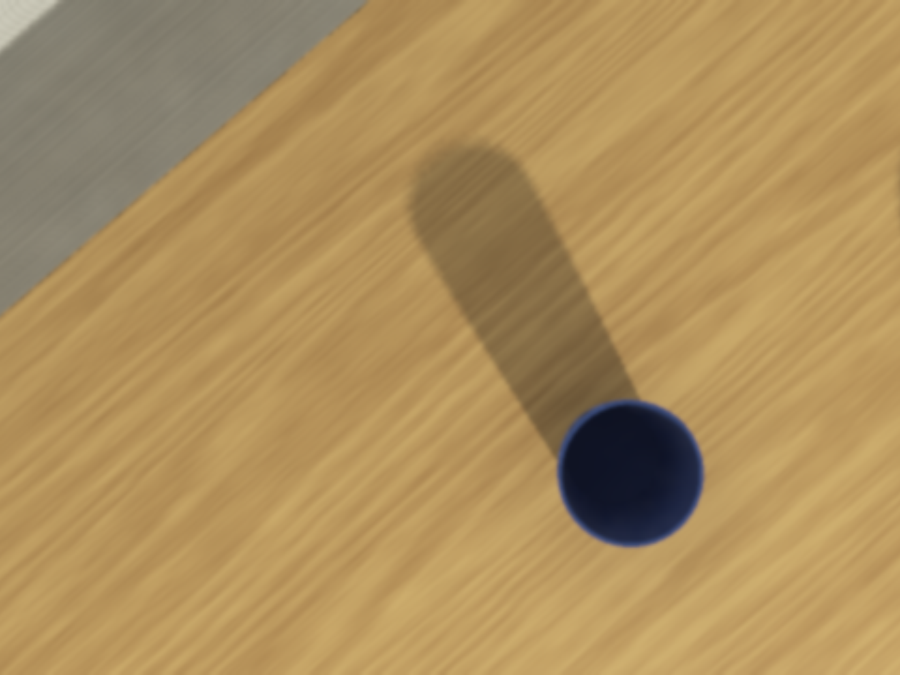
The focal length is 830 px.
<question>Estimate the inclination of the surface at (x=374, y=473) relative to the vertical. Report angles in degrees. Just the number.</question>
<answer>90</answer>
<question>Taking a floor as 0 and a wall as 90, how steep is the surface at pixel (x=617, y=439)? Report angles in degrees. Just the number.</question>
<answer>0</answer>
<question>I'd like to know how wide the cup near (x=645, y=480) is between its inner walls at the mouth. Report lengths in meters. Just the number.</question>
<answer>0.048</answer>
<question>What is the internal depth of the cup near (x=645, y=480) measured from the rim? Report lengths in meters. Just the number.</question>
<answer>0.059</answer>
